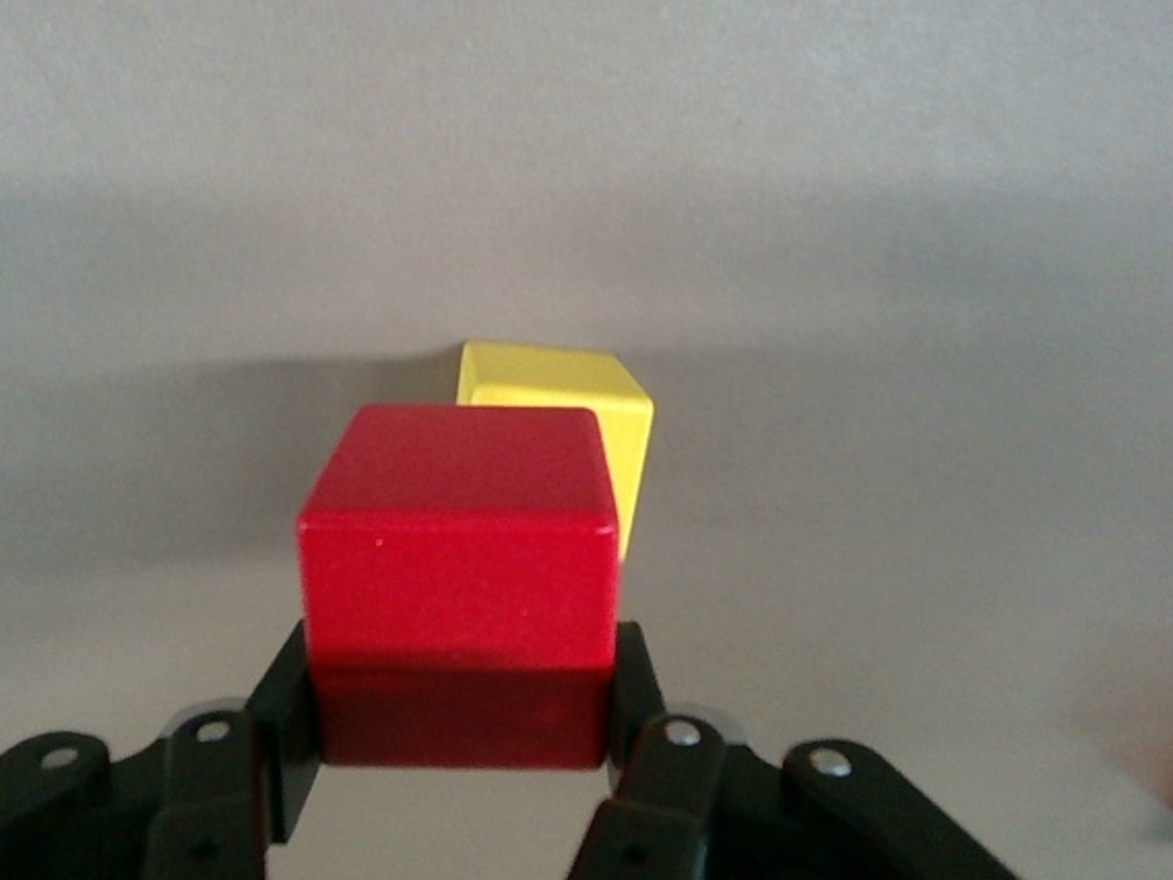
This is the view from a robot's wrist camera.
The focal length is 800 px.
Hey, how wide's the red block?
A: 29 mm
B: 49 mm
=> B: 49 mm
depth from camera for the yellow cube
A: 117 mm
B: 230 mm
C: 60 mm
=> B: 230 mm
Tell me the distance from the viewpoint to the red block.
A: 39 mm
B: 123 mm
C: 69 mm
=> B: 123 mm
